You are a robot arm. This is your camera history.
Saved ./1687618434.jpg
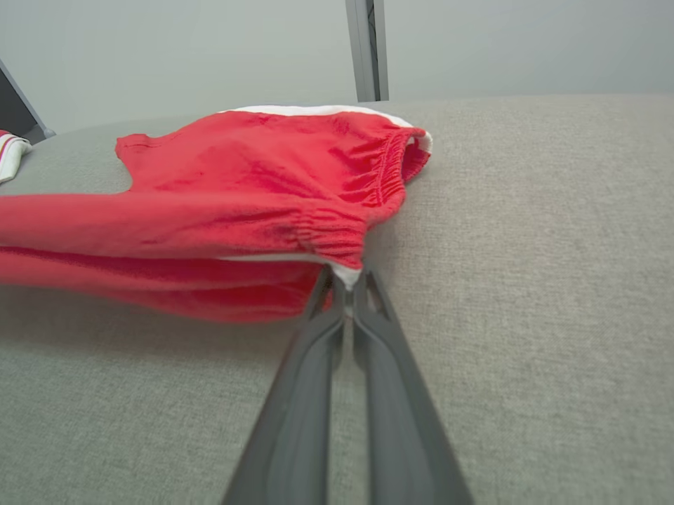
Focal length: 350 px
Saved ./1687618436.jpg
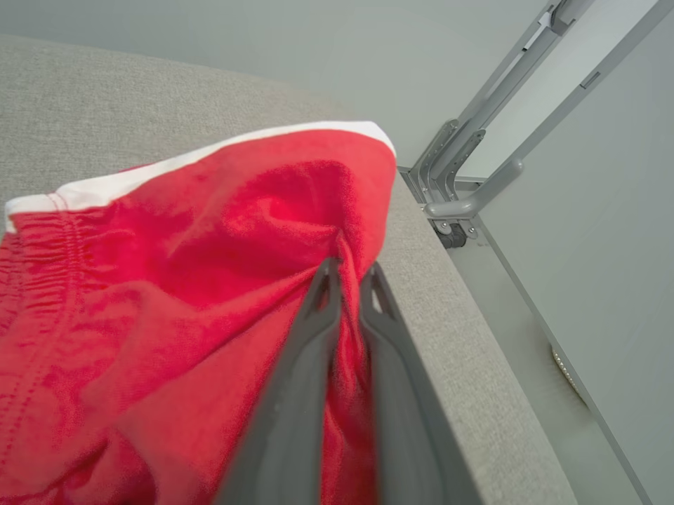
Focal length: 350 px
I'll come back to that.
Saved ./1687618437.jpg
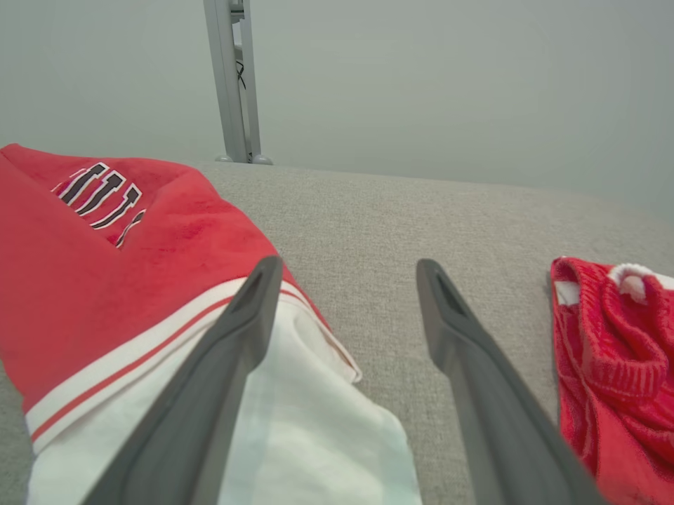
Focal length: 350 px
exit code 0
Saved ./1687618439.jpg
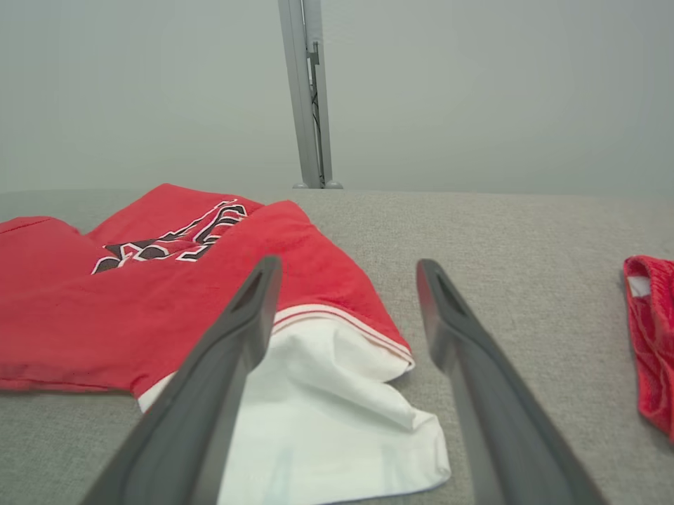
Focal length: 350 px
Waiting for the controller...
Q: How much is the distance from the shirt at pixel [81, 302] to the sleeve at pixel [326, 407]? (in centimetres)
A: 16.9 centimetres
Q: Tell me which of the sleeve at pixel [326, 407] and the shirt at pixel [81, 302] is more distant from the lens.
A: the shirt
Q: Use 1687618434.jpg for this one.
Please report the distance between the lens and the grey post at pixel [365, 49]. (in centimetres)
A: 62.9 centimetres
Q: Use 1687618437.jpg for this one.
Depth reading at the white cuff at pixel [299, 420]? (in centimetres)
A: 12.5 centimetres
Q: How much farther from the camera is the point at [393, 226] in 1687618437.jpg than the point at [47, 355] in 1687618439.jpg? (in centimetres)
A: 6.6 centimetres
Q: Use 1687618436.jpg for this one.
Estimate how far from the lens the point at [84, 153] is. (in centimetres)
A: 18.8 centimetres
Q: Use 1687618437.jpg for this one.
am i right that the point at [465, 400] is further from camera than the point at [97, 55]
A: no
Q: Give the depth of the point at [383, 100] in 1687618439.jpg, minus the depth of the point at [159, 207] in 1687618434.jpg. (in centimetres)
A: 49.5 centimetres
